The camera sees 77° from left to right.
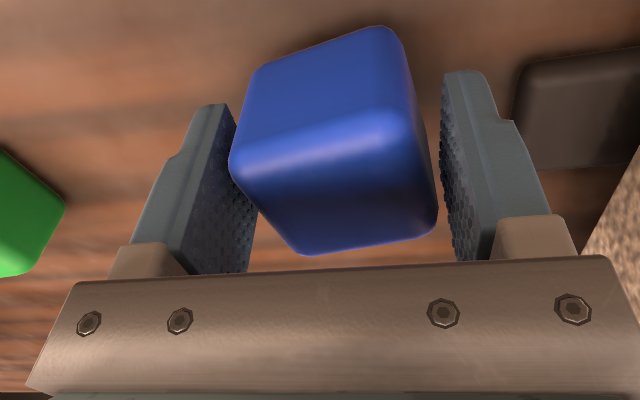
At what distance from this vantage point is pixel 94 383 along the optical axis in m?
0.065

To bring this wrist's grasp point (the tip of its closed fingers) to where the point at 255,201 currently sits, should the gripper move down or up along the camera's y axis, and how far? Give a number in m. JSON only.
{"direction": "down", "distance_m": 0.021}

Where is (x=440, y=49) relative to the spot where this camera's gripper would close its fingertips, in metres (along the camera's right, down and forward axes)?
(0.034, -0.030, 0.006)

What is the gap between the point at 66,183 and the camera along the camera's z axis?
0.200m

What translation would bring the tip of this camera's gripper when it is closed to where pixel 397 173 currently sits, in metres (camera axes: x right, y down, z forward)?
(0.012, 0.014, -0.032)

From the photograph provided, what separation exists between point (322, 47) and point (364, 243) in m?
0.059

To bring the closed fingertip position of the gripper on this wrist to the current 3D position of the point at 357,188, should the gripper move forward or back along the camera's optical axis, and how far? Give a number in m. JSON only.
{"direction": "back", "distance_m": 0.027}

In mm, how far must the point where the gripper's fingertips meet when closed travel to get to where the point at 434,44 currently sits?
45

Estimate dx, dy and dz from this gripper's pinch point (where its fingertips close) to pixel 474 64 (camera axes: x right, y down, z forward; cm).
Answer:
(4.7, -2.6, 0.9)

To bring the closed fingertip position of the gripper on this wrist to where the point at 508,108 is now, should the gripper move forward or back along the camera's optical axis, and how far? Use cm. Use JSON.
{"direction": "forward", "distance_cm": 2.3}

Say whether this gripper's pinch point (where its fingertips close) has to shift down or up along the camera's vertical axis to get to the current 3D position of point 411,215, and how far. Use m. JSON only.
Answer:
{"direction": "down", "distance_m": 0.024}

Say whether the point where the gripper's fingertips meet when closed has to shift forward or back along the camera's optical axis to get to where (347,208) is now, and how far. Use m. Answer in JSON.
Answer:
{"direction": "back", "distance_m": 0.021}

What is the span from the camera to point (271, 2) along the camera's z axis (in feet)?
0.414

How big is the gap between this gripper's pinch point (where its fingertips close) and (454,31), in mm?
50

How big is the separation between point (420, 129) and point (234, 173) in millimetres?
52

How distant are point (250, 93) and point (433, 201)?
6.1cm

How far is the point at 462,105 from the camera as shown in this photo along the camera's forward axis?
0.099m

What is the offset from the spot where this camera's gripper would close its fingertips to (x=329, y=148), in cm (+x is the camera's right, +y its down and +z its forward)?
(-0.4, 0.8, -3.5)

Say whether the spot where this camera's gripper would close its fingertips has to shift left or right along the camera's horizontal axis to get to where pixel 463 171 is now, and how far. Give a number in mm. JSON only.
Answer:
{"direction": "right", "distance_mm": 26}

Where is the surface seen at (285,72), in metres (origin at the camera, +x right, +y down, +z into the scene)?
(-0.010, -0.037, 0.117)
